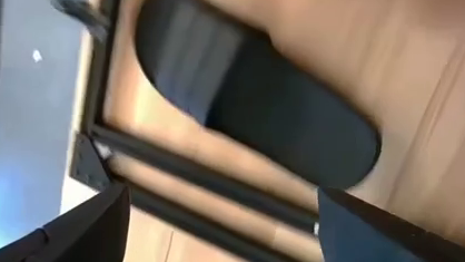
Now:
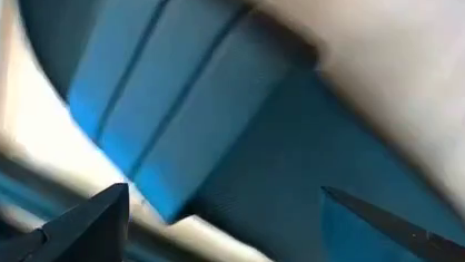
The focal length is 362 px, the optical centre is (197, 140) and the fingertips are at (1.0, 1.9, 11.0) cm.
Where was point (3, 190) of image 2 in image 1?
[117, 143]
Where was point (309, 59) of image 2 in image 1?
[268, 40]
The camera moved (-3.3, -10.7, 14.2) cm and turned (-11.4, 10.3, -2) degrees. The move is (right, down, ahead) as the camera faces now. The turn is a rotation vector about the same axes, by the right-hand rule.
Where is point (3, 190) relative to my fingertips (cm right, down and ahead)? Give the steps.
Same point in image 1: (117, 143)
Lens distortion: small
With the camera's turn undone = (117, 143) rotated by (11.4, -10.3, 2) degrees = (44, 64)
Parallax in y = 64 - 190 = -126 px
Pixels from centre = 64 - 140 = -76 px
Depth = (focal length * move down - pixels from centre * move ahead) / parallax = (362 * (-10.7) - (-76) * 14.2) / (-126) = (-3873.4 - (-1079.2)) / (-126) = -2794.2 / (-126) = 22.2 cm
Right of the camera = (x - centre x) * depth / focal length = (3 - 197) * 22.2 / 362 = -11.9 cm
Down from the camera = (y - centre y) * depth / focal length = (190 - 140) * 22.2 / 362 = 3.1 cm
From the fingertips = (right, down, depth) - fingertips = (-11.9, 3.1, 22.2) - (1.0, 1.9, 11.0) = (-12.9, 1.2, 11.2) cm
Would the fingertips close on that exact spot? no
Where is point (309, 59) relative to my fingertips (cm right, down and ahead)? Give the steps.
Same point in image 1: (268, 40)
Lens distortion: small
With the camera's turn undone = (268, 40) rotated by (11.4, -10.3, 2) degrees = (210, -39)
Parallax in x = 210 - 309 = -99 px
Pixels from centre = 210 - 197 = 13 px
Depth = (focal length * move right - pixels from centre * move ahead) / parallax = (362 * (-3.3) - 13 * 14.2) / (-99) = (-1194.6 - 184.6) / (-99) = -1379.2 / (-99) = 13.9 cm
Right of the camera = (x - centre x) * depth / focal length = (309 - 197) * 13.9 / 362 = 4.3 cm
Down from the camera = (y - centre y) * depth / focal length = (59 - 140) * 13.9 / 362 = -3.1 cm
From the fingertips = (right, down, depth) - fingertips = (4.3, -3.1, 13.9) - (1.0, 1.9, 11.0) = (3.3, -5.0, 2.9) cm
Would the fingertips close on that exact spot? no
